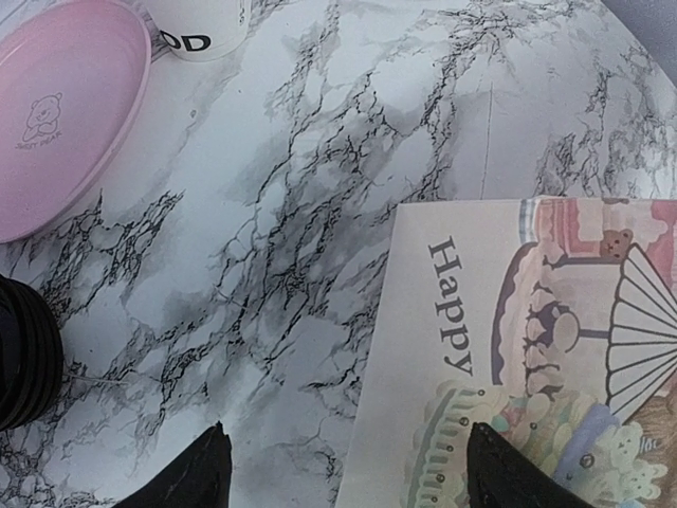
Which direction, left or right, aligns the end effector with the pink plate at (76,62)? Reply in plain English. Measured against the claw, the pink plate at (76,62) lies left.
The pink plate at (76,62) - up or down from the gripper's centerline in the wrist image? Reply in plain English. For pointing at the pink plate at (76,62), the required shift in the wrist image is up.
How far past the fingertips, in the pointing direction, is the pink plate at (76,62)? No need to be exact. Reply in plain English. Moving straight along its axis, the tool tip reaches the level of the pink plate at (76,62) after 17 centimetres.
